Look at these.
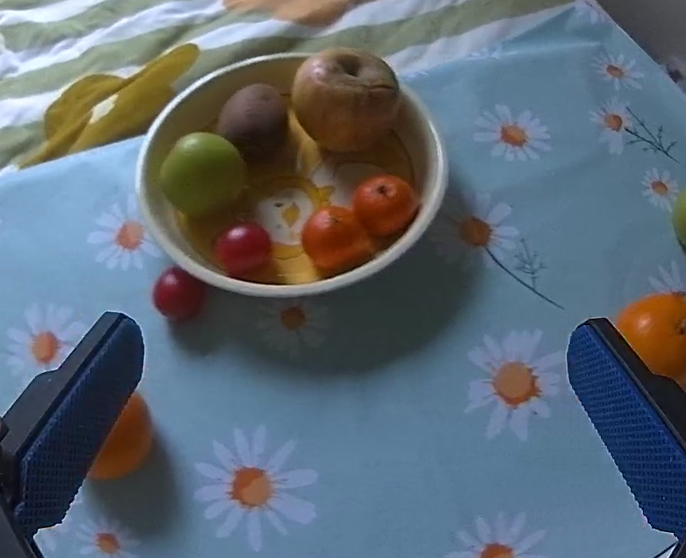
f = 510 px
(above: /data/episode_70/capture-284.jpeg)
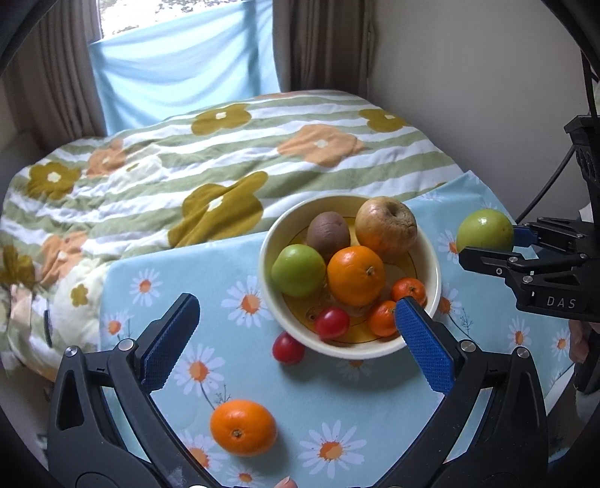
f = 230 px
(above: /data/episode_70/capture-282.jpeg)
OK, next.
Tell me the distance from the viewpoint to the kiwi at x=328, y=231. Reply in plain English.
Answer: About 247 millimeters.
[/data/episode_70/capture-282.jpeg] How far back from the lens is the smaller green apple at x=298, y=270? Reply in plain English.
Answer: The depth is 209 millimeters.
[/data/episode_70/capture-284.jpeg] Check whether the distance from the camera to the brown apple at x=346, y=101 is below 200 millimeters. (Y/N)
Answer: N
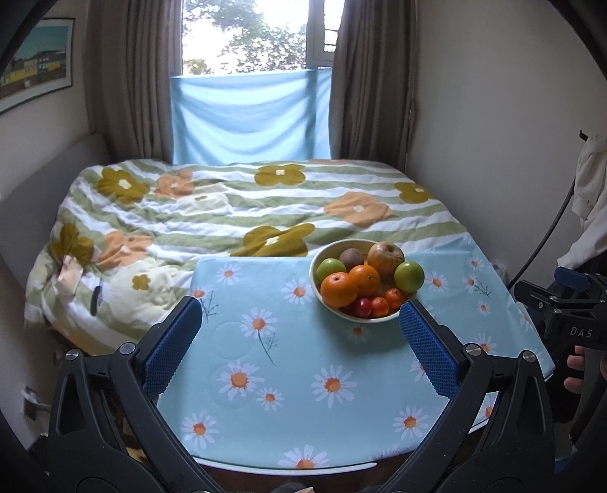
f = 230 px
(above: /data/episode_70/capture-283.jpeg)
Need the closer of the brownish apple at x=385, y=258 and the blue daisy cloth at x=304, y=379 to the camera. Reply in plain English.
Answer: That would be the blue daisy cloth.
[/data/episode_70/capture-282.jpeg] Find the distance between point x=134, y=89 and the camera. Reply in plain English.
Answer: Looks like 913 millimeters.
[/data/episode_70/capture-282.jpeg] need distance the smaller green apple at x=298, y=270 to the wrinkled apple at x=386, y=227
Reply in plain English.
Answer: 97 millimeters
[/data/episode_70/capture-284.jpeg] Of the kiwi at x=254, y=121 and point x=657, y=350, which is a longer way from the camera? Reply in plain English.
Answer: the kiwi at x=254, y=121
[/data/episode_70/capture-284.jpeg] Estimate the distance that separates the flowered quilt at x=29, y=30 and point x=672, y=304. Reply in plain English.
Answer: The distance is about 1004 millimeters.
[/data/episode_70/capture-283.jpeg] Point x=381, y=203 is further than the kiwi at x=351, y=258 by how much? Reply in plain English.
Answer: Around 595 millimeters deeper.
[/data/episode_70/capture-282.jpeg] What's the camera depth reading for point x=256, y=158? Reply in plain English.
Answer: 708 millimeters, roughly.
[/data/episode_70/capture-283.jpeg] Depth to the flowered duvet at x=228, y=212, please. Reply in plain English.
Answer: I'd estimate 950 millimeters.
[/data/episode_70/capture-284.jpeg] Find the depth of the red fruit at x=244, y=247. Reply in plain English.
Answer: Maybe 287 millimeters.
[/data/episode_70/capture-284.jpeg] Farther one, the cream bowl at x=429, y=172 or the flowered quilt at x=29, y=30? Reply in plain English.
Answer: Farther: the flowered quilt
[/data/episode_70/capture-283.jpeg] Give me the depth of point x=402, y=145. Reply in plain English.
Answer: Estimated at 1450 millimeters.
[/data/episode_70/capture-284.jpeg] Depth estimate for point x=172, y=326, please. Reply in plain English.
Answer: That's 298 millimeters.
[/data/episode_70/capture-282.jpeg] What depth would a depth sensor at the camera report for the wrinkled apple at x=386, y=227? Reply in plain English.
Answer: It's roughly 220 millimeters from the lens.
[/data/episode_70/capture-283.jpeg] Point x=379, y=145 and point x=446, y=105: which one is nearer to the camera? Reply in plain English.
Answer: Point x=446, y=105 is closest.
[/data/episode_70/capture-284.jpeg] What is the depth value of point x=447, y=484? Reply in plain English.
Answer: It's about 255 millimeters away.
